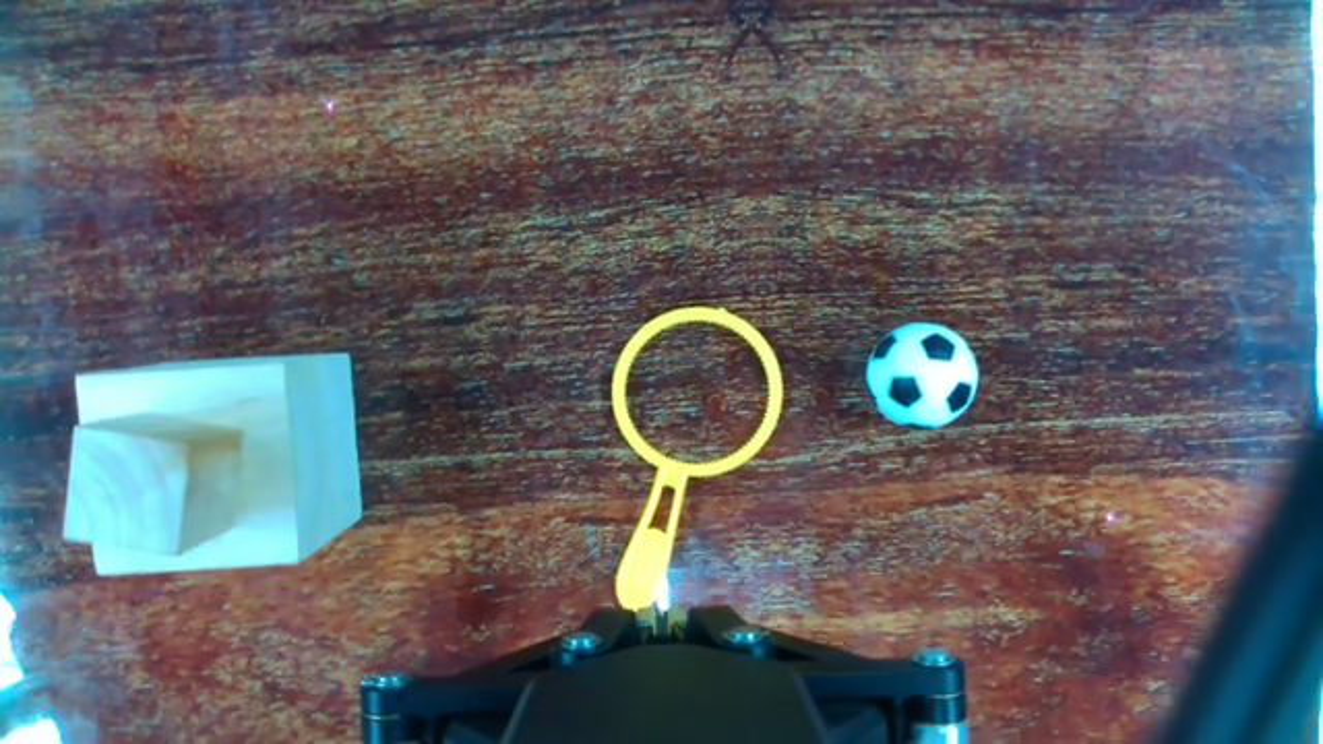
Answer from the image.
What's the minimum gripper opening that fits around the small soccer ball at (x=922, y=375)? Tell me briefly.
That'd be about 34 millimetres.
